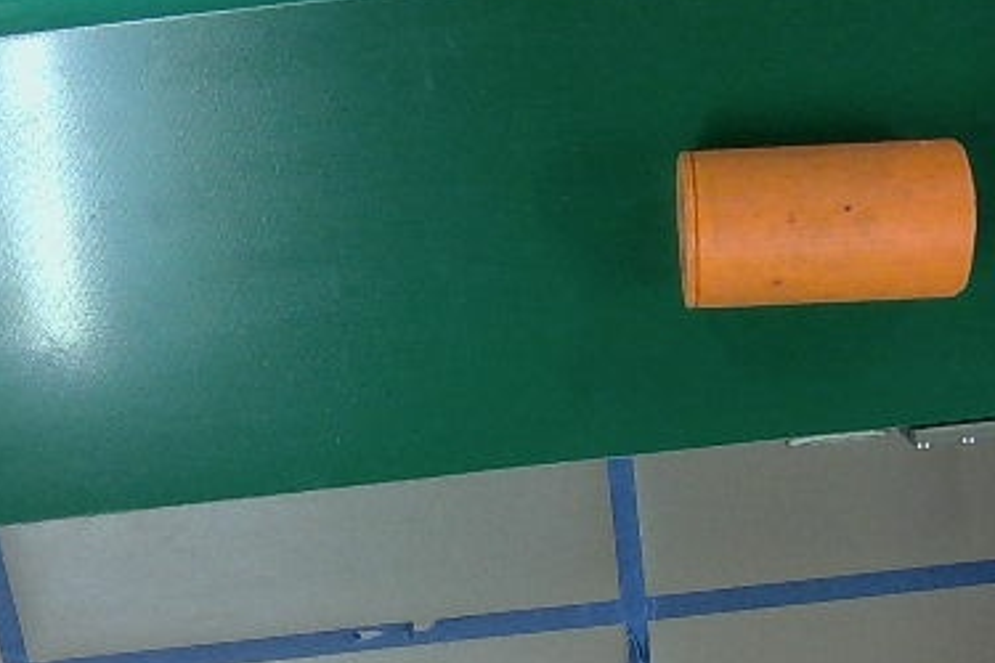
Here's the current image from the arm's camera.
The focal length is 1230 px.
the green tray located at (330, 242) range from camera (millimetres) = 380
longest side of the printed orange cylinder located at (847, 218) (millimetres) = 83
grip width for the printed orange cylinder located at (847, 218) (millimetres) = 44
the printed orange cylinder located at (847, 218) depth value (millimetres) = 348
